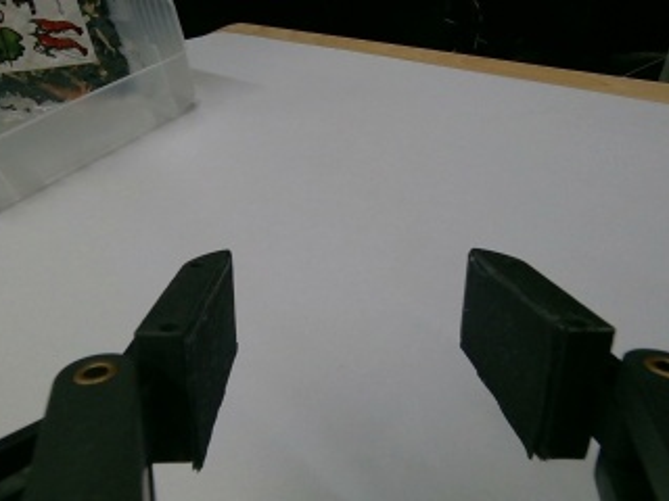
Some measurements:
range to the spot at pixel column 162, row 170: 13 inches
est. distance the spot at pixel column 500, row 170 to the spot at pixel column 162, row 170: 9 inches
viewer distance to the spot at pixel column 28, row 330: 9 inches
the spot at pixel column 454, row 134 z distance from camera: 13 inches
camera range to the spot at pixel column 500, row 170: 11 inches
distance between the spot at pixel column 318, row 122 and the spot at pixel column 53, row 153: 8 inches
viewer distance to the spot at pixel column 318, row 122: 14 inches
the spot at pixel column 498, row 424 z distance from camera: 7 inches
